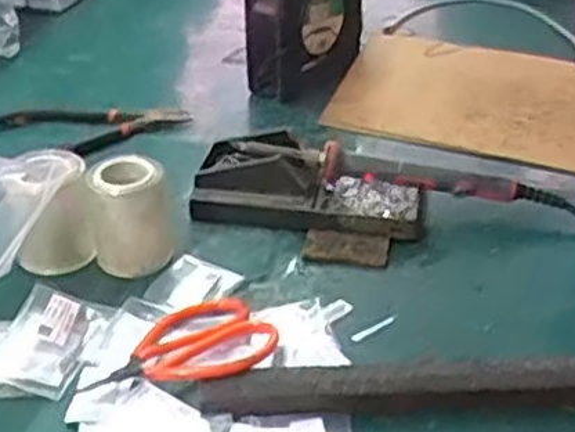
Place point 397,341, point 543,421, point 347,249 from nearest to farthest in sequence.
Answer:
point 543,421
point 397,341
point 347,249

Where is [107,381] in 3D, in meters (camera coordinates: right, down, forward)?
(-0.097, 0.089, 0.477)

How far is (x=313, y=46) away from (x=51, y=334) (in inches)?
14.65

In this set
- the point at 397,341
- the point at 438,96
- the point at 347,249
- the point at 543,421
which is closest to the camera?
the point at 543,421

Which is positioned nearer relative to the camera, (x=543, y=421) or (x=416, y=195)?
(x=543, y=421)

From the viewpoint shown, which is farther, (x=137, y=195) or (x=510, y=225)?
(x=510, y=225)

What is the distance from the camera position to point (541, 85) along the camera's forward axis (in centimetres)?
73.3

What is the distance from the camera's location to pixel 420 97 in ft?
2.476

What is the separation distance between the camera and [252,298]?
55.0 centimetres

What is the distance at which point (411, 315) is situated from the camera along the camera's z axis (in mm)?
532

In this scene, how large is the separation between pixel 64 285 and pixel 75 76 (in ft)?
1.018

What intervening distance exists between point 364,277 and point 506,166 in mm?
183

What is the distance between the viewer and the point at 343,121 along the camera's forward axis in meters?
0.729

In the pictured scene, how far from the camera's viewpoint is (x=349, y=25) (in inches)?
31.38

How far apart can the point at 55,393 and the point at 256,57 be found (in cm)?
37.8

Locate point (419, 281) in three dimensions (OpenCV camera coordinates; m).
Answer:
(0.085, 0.042, 0.559)

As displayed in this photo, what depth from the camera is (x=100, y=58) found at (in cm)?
85.3

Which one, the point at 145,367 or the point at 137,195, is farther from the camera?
the point at 137,195

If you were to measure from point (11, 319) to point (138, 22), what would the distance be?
512mm

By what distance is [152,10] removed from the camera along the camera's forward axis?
38.96 inches

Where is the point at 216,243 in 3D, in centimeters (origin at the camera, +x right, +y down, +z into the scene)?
(-4.9, 1.8, 60.4)

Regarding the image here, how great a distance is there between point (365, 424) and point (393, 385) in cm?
2.5

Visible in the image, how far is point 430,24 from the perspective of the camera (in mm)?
920
